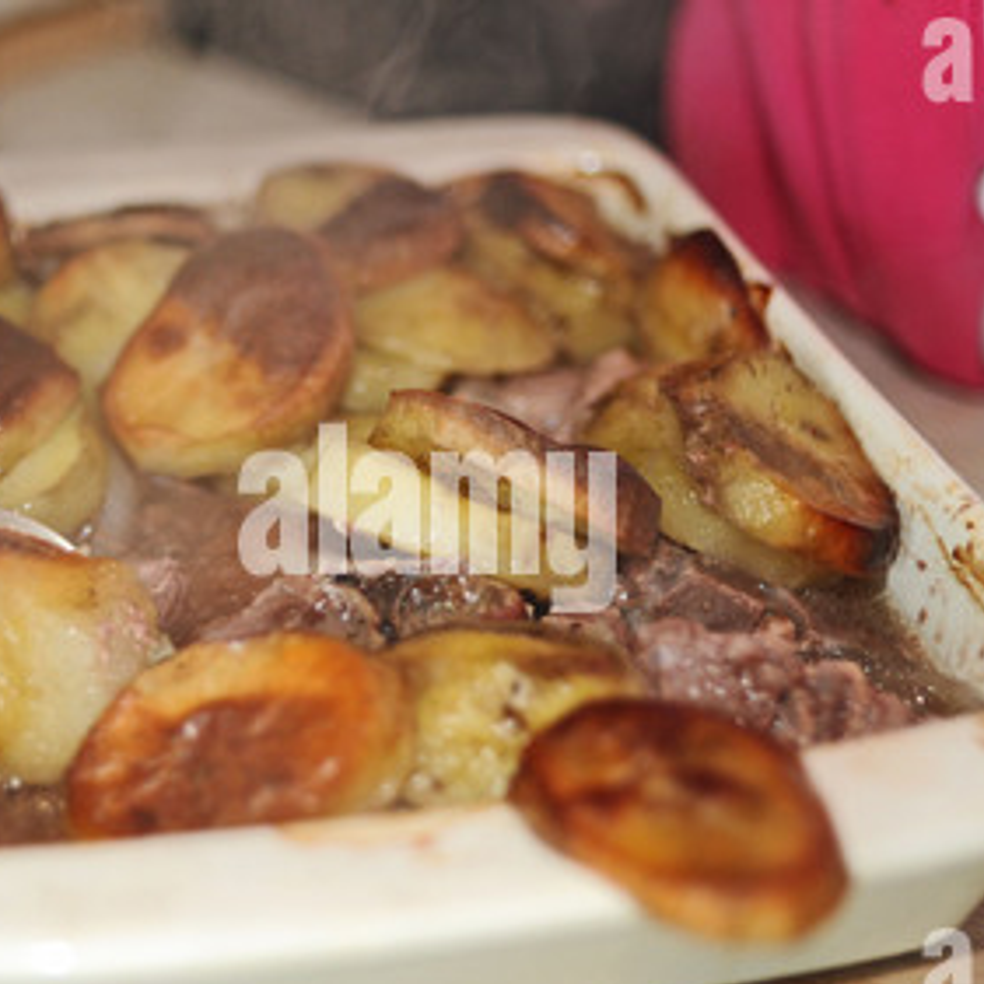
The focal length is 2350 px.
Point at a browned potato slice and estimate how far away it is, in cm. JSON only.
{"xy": [243, 740], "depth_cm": 40.5}
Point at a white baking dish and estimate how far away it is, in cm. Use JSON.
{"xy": [463, 866], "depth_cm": 38.0}
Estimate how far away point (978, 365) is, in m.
0.60
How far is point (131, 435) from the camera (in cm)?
49.7
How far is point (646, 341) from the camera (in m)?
0.55
